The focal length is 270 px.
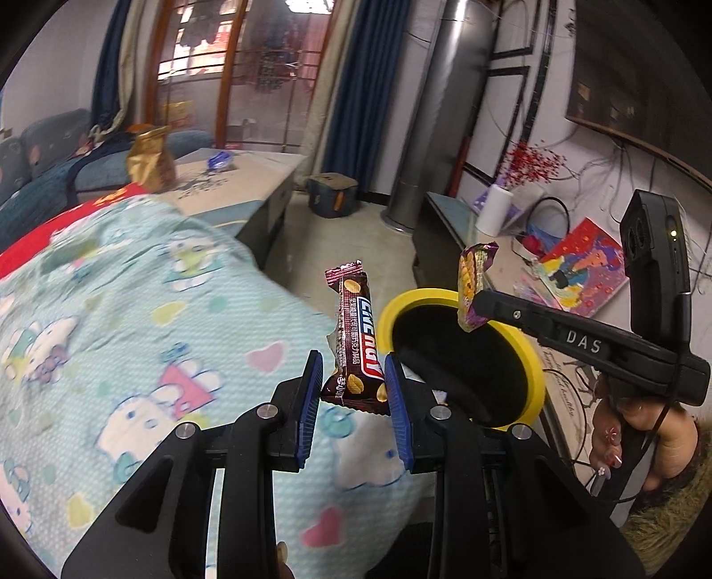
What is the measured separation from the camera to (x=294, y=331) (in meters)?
0.239

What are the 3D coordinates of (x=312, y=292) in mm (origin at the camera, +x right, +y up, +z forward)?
(-180, 1, 1183)

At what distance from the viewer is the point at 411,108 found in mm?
1677

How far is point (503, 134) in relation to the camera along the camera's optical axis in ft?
3.931

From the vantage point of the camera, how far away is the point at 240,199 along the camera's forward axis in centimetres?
81.0

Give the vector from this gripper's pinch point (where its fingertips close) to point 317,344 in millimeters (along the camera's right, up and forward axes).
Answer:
(-31, -10, 101)

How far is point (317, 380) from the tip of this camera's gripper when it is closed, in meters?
0.030

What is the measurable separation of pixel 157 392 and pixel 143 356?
4.2cm

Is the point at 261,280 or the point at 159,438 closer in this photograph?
the point at 159,438

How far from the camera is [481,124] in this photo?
143.6cm

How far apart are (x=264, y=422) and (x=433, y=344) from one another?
0.452 m

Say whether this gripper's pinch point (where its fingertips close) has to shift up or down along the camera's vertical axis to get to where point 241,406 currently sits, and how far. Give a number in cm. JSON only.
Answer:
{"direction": "down", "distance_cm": 4.7}

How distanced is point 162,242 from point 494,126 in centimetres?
176.3

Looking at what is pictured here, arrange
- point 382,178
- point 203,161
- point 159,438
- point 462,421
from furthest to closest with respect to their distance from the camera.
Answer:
point 382,178 → point 203,161 → point 159,438 → point 462,421

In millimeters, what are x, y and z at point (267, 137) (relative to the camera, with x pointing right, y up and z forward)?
(-749, 1339, 2005)

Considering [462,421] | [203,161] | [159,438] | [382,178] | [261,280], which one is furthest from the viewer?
[382,178]

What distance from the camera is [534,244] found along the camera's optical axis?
84.7 centimetres

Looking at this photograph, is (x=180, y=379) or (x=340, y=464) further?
(x=180, y=379)

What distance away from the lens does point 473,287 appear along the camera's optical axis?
0.201 meters

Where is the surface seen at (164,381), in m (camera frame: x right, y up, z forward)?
(-0.149, -0.070, 0.168)

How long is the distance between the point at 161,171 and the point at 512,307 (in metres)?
1.070

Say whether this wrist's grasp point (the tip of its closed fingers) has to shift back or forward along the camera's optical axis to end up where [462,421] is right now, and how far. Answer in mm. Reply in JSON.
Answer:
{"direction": "back", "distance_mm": 59}

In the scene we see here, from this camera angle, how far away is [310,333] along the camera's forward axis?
0.240 m

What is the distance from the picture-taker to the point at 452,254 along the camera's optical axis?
917 mm

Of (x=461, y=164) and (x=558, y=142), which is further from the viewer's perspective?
(x=461, y=164)

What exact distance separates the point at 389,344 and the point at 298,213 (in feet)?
5.284

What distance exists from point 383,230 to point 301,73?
1520 millimetres
